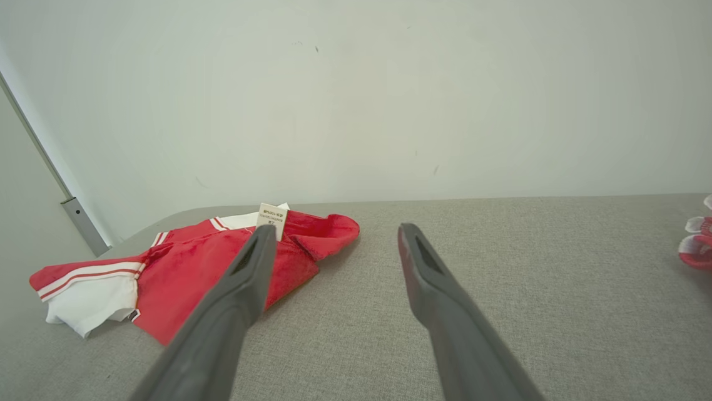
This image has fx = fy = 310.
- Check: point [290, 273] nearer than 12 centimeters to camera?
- no
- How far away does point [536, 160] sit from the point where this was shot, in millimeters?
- 508 millimeters.
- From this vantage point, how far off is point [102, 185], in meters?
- Close to 0.873 meters.
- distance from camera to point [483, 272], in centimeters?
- About 27.6 centimeters.
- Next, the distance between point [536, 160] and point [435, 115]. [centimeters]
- Roughly 17.9 centimeters.
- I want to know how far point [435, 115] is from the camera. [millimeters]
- It's roughly 520 millimeters from the lens.
